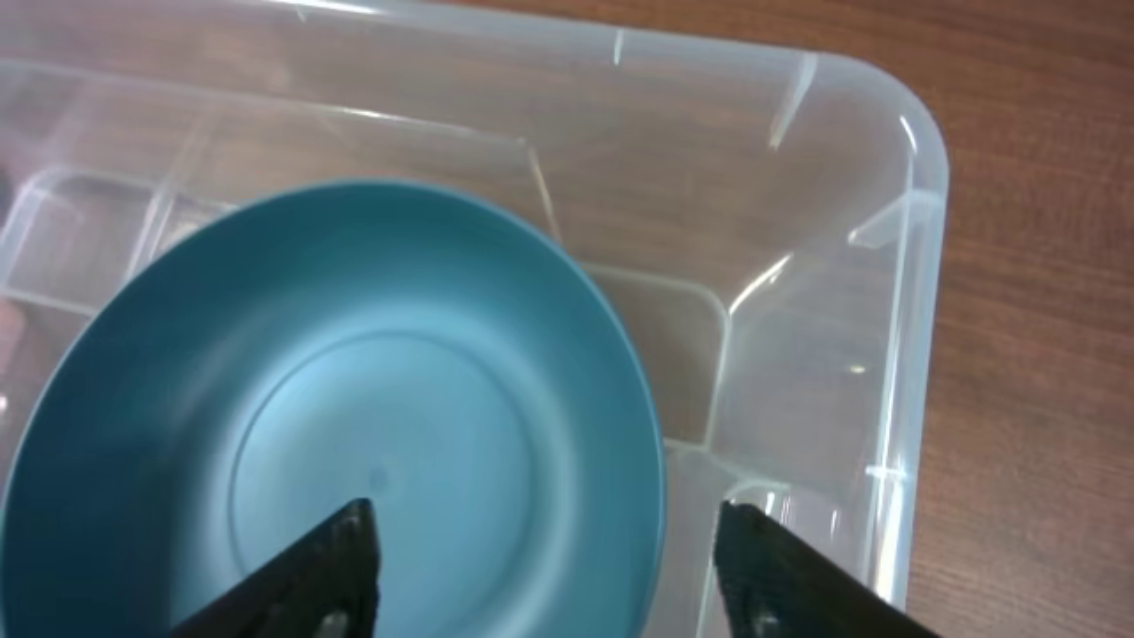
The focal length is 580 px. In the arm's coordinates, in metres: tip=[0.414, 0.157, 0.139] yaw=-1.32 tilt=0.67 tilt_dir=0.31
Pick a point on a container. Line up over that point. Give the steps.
Container: pixel (135, 100)
Spot straight below the gripper: (579, 490)
Error right in the picture ~ -0.236 m
Error up in the picture ~ 0.195 m
Picture right, in the arm's axes = (cos(yaw), sin(yaw)) = (cos(-1.32), sin(-1.32)) = (0.248, -0.969)
Picture up, in the arm's axes = (-sin(yaw), cos(yaw)) = (0.969, 0.248)
Move = error right * picture right + error up * picture up = -0.236 * (0.248, -0.969) + 0.195 * (0.969, 0.248) = (0.130, 0.277) m
Goal = tip + move = (0.414, 0.157) + (0.130, 0.277) = (0.544, 0.434) m
Distance to move = sqrt(0.130**2 + 0.277**2) = 0.306 m
Lined up to begin with (within 0.02 m)? 0.306 >= 0.02, so no
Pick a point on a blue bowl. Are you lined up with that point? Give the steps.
Blue bowl: pixel (367, 348)
Spot straight below the gripper: (579, 490)
Error right in the picture ~ -0.089 m
Error up in the picture ~ 0.056 m
Picture right, in the arm's axes = (cos(yaw), sin(yaw)) = (cos(-1.32), sin(-1.32)) = (0.248, -0.969)
Picture up, in the arm's axes = (-sin(yaw), cos(yaw)) = (0.969, 0.248)
Move = error right * picture right + error up * picture up = -0.089 * (0.248, -0.969) + 0.056 * (0.969, 0.248) = (0.032, 0.100) m
Goal = tip + move = (0.414, 0.157) + (0.032, 0.100) = (0.446, 0.257) m
Distance to move = sqrt(0.032**2 + 0.100**2) = 0.105 m
Lined up (within 0.02 m)? 0.105 >= 0.02, so no
